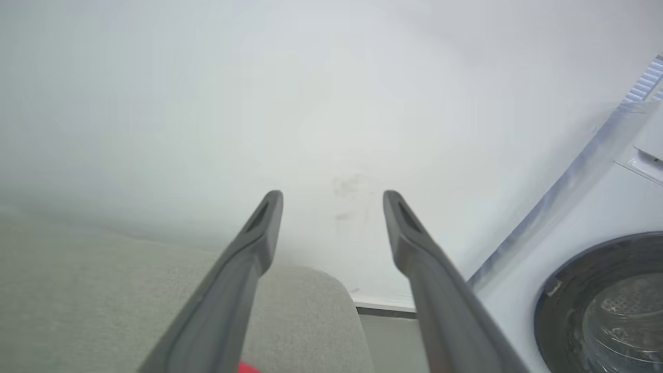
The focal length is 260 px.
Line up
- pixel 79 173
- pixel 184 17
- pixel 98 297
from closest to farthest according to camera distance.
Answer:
1. pixel 98 297
2. pixel 184 17
3. pixel 79 173

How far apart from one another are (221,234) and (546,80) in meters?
0.76

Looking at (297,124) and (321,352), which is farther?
(297,124)

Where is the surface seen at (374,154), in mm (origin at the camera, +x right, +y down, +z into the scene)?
(92, -61, 531)

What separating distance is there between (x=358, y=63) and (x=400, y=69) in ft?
0.25

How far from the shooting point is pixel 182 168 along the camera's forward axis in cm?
50.9

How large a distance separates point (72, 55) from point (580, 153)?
3.342 feet

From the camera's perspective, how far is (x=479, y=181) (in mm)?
583

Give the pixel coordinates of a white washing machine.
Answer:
(596, 289)

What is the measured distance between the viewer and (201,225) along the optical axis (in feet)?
1.88

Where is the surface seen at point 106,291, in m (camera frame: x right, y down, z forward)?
(-0.286, 0.139, 0.311)

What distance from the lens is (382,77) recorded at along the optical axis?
1.505ft

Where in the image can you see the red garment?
[247, 368]

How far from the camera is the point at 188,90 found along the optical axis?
0.44 m

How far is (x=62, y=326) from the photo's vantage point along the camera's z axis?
0.26 metres

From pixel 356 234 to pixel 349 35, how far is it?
0.43 meters

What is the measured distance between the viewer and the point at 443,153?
54.2cm

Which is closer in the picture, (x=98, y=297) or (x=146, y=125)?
(x=98, y=297)

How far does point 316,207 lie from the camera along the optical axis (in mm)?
582
